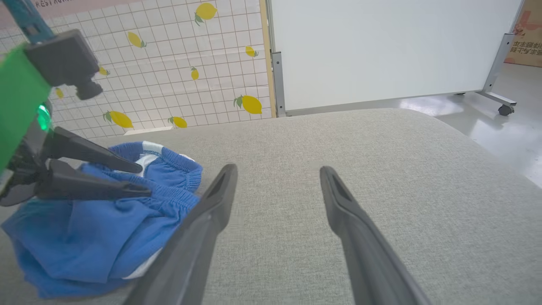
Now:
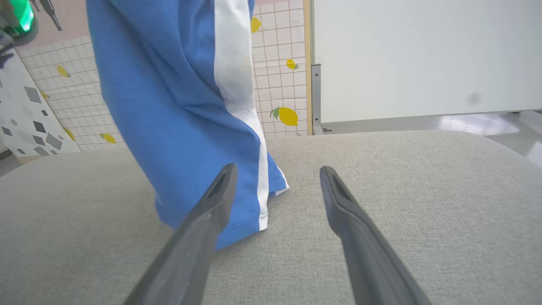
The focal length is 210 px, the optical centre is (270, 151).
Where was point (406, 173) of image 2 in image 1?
[347, 144]
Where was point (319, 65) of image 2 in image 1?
[279, 53]
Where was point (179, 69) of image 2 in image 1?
moved
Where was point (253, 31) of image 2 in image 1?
[209, 18]
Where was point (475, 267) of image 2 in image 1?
[396, 216]
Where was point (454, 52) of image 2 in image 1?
[403, 38]
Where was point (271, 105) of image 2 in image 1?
[233, 94]
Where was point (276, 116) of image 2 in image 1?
[239, 104]
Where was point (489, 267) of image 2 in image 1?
[408, 215]
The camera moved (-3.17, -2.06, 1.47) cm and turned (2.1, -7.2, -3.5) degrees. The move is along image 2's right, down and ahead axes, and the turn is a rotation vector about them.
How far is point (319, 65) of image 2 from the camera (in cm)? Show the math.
Same point in image 1: (279, 53)
Lens distortion: small
Corrected for the turn = (279, 53) rotated by (-2.1, 7.2, 3.5) degrees = (311, 62)
Disparity in x = 311 - 319 = -8 px, too small to triangulate
Depth by eye ~ 94.1 cm
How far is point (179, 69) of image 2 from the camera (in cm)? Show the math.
Same point in image 1: it moved, so can't triangulate
Depth by eye ~ 14.1 cm
